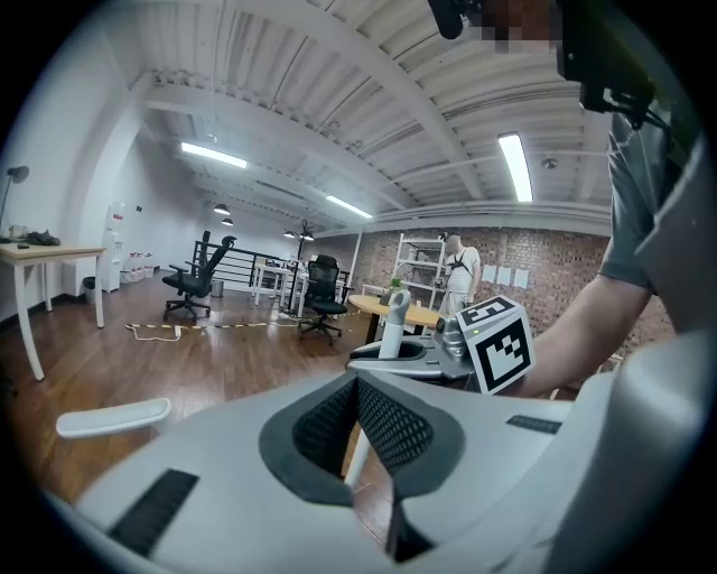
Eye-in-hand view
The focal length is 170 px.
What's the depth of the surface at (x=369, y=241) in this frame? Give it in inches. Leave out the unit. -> 237.9
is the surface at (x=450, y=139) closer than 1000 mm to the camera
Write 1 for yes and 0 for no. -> 0
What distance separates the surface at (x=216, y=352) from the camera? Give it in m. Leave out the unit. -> 1.467
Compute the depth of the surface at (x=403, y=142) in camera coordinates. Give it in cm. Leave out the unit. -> 237.5
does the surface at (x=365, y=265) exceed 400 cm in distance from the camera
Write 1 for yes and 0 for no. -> 1
